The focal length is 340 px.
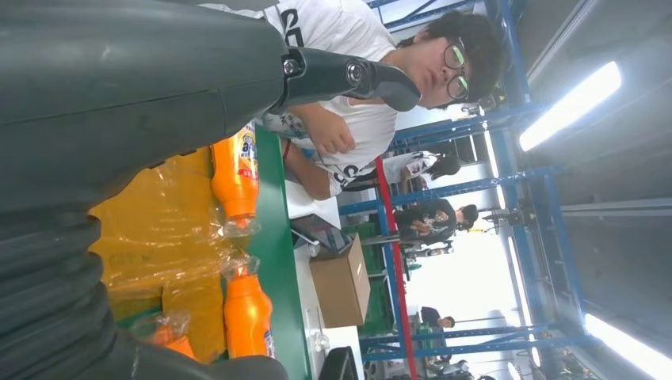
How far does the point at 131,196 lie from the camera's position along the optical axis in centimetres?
40.7

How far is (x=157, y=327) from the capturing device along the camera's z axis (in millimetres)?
384
